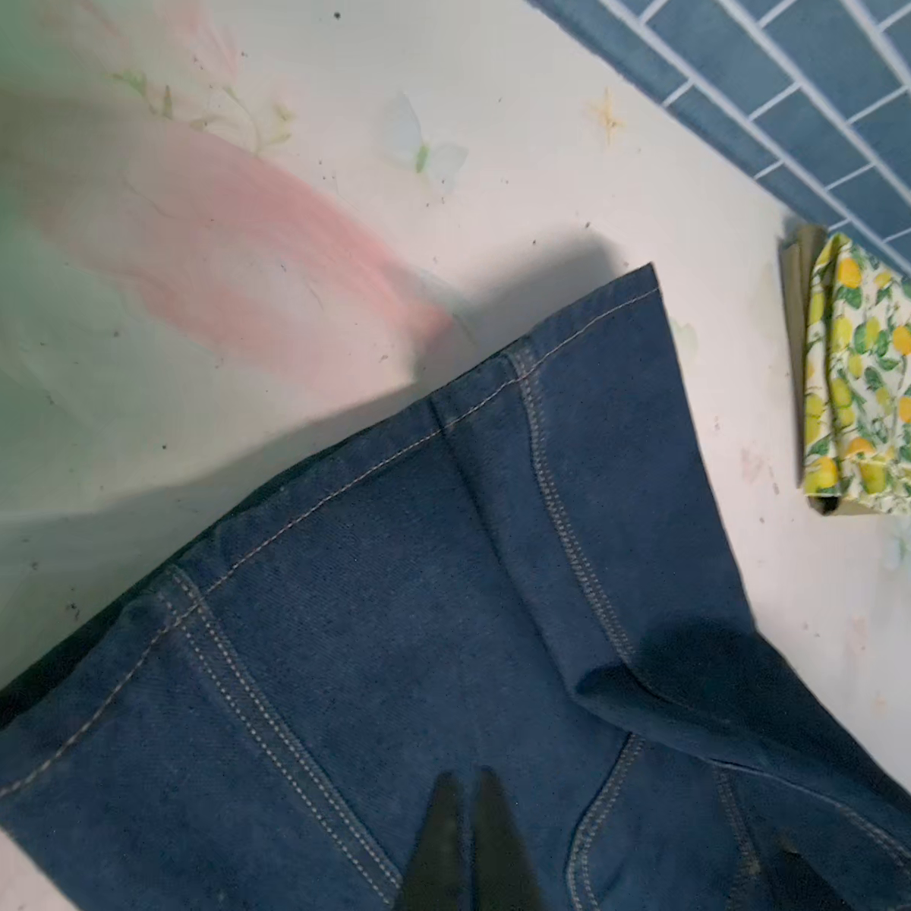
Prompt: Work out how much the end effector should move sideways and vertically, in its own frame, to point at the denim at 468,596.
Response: Left by 1 mm / down by 53 mm.

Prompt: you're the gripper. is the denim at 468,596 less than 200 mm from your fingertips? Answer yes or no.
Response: Yes.

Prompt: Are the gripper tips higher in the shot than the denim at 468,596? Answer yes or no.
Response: No.

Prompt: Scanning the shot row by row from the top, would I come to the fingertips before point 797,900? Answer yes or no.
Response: Yes.

